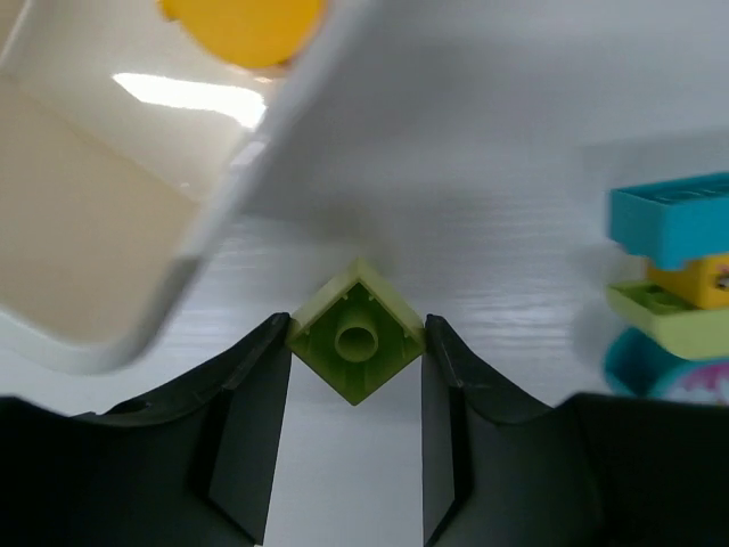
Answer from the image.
Question: Considering only width, is the lime green lego at pixel x=355, y=333 narrow enough to pass between fingers opened to 7 centimeters? Reply YES or NO.
Answer: YES

Question: Please say which way the orange-yellow brick at pixel x=702, y=284 must be moved horizontally for it to be centred in this photo.
Answer: Left

Question: Is the lime green lego at pixel x=355, y=333 on the right-hand or left-hand side of the orange-yellow brick at pixel x=702, y=284 in this picture?
Answer: Left

